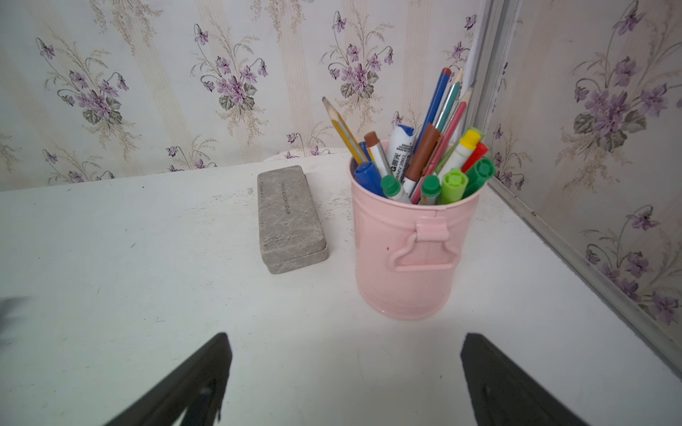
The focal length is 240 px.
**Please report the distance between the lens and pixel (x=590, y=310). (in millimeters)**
204

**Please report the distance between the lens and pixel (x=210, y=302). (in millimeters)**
235

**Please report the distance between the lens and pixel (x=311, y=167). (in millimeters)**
422

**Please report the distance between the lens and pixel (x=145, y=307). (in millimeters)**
235

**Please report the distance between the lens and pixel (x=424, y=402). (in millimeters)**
165

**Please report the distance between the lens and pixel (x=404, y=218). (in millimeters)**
153

